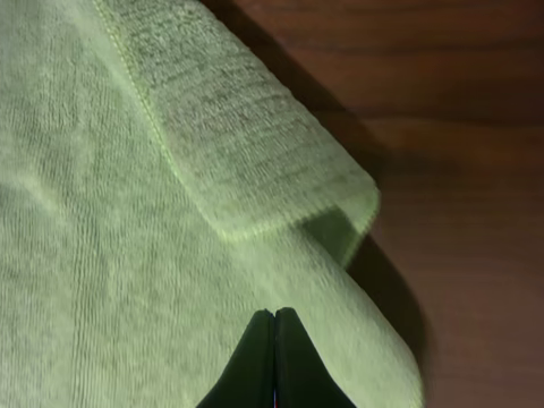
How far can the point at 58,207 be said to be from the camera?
0.18 meters

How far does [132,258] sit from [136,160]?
4.8 centimetres

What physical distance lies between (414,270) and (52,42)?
0.20 m

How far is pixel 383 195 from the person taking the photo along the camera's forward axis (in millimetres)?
153

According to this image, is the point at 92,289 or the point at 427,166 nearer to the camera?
the point at 427,166

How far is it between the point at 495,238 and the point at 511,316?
0.106 feet

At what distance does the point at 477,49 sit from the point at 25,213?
0.724 ft

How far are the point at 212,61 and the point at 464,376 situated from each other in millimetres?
163

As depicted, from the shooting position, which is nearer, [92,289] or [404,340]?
[404,340]

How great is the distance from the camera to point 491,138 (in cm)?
14.4

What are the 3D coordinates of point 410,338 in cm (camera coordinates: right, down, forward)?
(5.9, 5.7, 15.5)

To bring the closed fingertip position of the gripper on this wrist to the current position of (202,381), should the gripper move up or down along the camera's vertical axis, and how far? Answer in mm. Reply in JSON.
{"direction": "down", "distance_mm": 48}

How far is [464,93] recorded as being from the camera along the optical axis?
14.4 centimetres

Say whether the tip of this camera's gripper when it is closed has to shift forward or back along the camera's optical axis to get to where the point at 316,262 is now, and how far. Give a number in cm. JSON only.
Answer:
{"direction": "forward", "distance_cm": 3.7}

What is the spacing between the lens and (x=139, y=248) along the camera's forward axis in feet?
0.58

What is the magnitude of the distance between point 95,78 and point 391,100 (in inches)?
5.35

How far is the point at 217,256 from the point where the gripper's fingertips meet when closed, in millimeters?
75

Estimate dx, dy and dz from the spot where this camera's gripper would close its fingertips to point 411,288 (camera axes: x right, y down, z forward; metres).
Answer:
(0.059, 0.001, 0.059)

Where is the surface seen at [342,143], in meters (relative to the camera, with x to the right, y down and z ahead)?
(0.030, -0.025, 0.154)

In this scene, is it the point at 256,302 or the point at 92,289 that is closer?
the point at 256,302

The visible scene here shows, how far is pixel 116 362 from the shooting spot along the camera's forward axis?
7.19 inches

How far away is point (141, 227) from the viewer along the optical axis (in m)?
0.17

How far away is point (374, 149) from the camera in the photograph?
152 mm

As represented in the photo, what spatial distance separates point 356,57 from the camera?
0.494 feet

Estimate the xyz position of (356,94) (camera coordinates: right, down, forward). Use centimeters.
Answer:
(3.5, -4.5, 15.2)
